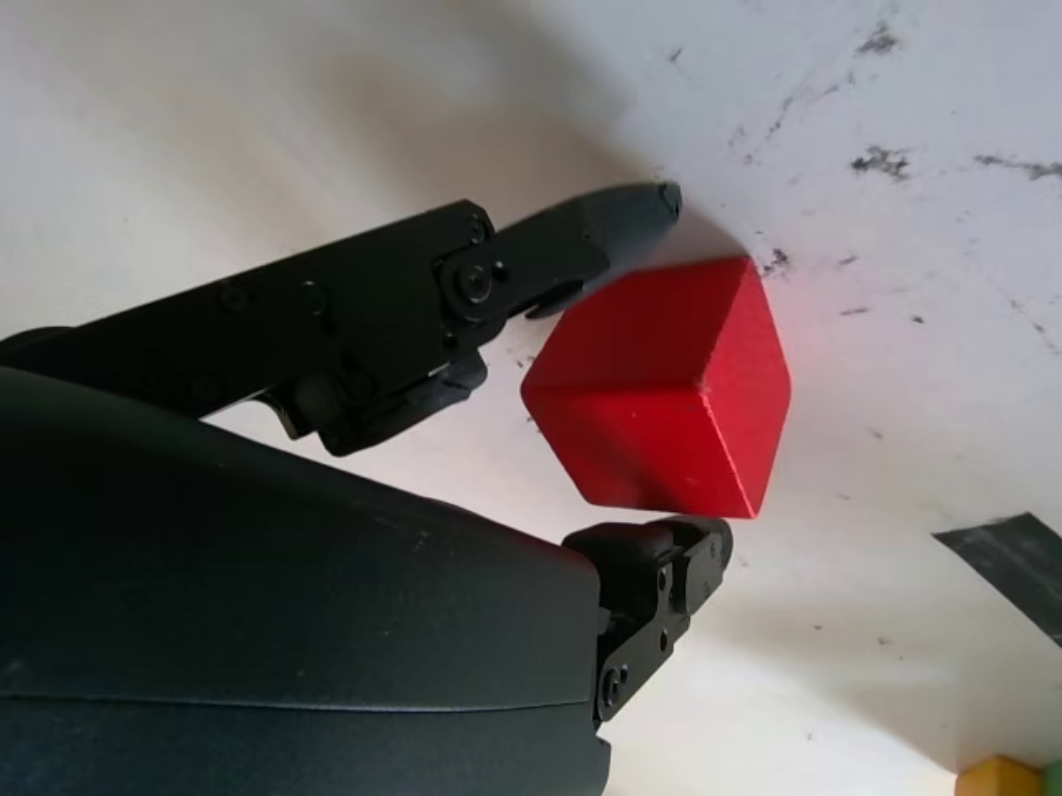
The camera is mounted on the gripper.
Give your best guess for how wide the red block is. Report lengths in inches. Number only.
2.8

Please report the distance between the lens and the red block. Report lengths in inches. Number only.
5.4

